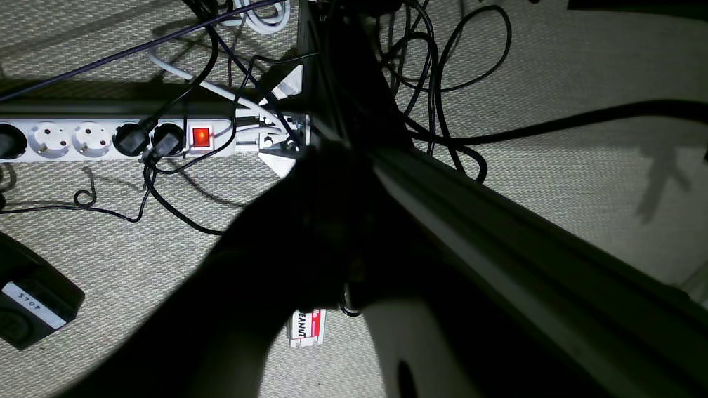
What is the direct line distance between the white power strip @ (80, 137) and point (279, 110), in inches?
about 8.9 in
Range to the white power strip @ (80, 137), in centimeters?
about 39.8 cm
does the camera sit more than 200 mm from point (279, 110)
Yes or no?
yes
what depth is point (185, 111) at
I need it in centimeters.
about 44.4 cm
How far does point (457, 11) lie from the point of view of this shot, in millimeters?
about 618 mm
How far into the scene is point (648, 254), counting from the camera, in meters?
about 0.992 m
